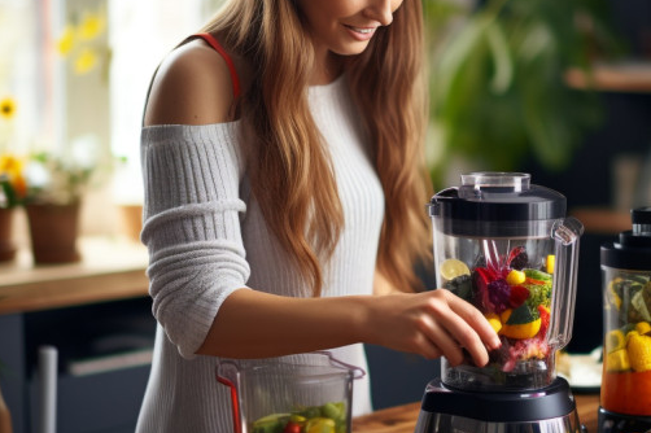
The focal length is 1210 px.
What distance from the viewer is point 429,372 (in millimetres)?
3182

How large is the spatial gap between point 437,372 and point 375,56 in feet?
4.15

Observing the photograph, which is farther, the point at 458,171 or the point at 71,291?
the point at 458,171

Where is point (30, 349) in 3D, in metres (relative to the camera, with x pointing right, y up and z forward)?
(-0.71, -0.32, 2.97)

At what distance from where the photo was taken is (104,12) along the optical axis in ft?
11.8

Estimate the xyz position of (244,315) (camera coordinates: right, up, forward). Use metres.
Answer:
(-0.10, -0.13, 1.55)

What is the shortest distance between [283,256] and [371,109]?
310mm

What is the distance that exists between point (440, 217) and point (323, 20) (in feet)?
1.16

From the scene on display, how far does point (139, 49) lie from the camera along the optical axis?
12.5ft

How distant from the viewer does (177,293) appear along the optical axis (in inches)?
62.5

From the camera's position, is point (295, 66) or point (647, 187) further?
point (647, 187)

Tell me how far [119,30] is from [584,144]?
176 cm

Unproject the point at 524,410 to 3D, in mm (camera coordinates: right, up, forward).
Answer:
(241, -235, 1458)

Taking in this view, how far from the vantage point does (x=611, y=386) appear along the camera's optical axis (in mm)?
1587

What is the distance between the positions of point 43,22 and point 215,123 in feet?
6.88

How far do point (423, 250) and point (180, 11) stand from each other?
2.10m

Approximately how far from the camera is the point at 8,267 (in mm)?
3131

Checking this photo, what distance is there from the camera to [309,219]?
5.82ft

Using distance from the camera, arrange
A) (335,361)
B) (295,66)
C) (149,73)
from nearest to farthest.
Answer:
1. (335,361)
2. (295,66)
3. (149,73)

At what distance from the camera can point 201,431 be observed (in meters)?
1.82

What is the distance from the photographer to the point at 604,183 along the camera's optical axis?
4.41m

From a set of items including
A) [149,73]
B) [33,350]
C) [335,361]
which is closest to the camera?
[335,361]

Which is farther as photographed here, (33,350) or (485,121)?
(485,121)
